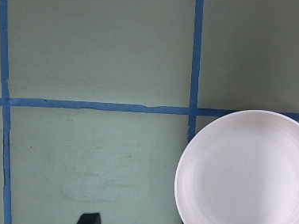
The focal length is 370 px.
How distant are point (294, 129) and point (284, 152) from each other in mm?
37

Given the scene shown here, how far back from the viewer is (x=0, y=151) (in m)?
0.505

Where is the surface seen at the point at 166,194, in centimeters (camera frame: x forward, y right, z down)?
(49.3, 2.2, 11.2)

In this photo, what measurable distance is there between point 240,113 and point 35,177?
282mm

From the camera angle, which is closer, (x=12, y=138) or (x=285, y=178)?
(x=285, y=178)

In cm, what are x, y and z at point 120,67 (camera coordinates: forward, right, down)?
(47.8, -3.6, -5.7)

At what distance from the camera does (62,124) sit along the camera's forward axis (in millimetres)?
493

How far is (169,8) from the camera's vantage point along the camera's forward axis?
0.464 metres

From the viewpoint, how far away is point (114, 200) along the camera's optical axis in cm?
50.0

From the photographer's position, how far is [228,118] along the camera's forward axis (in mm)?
452

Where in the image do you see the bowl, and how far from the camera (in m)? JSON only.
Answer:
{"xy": [252, 183], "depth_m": 0.476}

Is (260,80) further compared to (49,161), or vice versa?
(49,161)

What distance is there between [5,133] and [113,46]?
0.595 feet

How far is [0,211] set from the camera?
1.690 ft

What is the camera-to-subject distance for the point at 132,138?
48.8cm

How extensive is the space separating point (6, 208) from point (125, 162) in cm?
17.4

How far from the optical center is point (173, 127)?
1.578 ft
